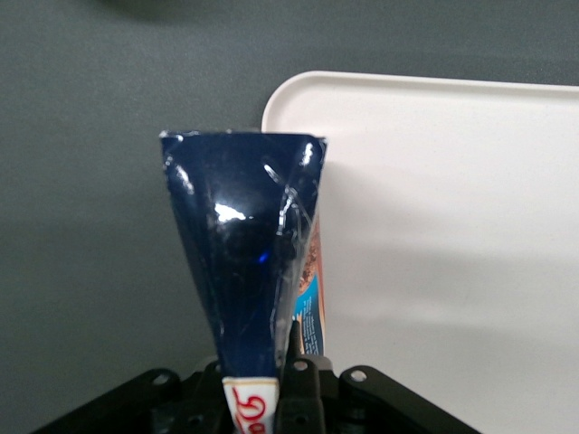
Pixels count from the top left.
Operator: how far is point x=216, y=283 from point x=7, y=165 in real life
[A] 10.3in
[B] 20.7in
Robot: [A]
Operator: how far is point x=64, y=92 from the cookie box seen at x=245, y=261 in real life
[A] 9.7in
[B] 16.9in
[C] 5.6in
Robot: [A]
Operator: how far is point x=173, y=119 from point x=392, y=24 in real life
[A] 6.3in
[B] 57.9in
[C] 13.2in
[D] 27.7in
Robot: [A]
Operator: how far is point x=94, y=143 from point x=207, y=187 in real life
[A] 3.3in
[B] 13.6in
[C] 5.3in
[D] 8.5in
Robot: [D]
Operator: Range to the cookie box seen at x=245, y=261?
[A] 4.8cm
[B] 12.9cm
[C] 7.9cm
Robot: [C]
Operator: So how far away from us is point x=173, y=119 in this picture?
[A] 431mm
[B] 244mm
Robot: [B]
